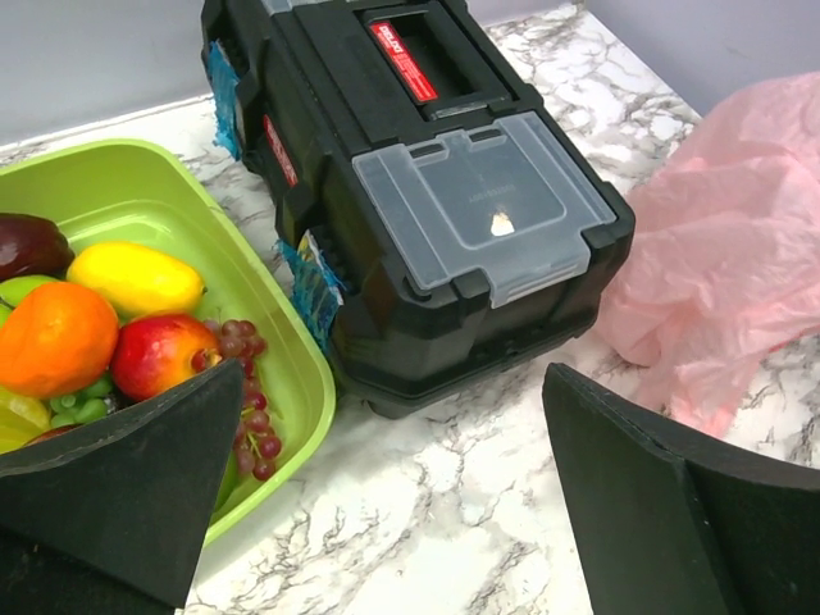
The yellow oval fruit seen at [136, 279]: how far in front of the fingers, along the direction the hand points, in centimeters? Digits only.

20.7

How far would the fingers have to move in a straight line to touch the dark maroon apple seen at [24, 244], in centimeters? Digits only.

41.3

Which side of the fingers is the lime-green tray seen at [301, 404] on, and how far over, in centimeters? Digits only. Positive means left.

8.9

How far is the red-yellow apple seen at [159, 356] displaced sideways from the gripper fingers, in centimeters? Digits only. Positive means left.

17.0

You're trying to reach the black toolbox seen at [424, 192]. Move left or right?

right

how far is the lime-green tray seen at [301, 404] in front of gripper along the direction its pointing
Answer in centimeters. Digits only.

13.5

